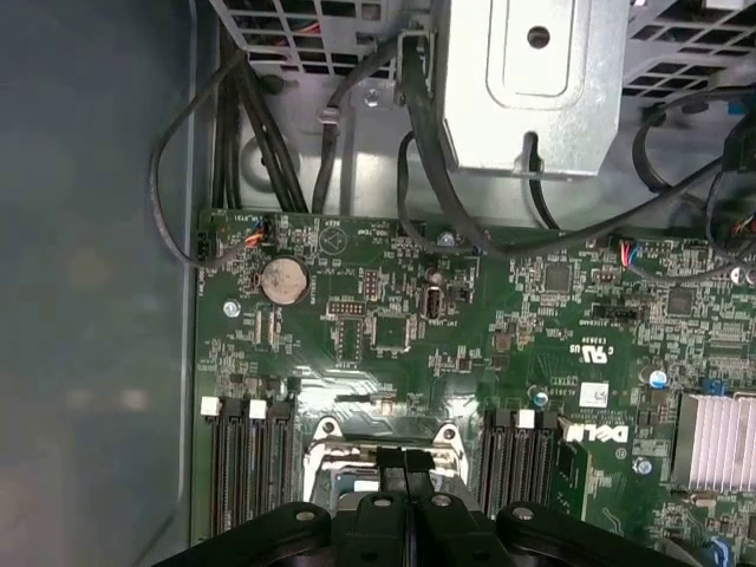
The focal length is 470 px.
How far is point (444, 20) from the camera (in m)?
0.129
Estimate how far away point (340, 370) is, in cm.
21.6
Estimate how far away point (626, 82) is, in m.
0.196
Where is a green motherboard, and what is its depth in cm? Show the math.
Location: (371, 331)
Endpoints: (195, 375), (746, 395)
Size in pixels = sqrt((746 - 195)**2 + (395 - 375)**2) = 551 px
True size ~ 25.4 cm
Distance from the camera = focal length * true size / size in pixels = 470 * 25.4 / 551 = 21.7 cm
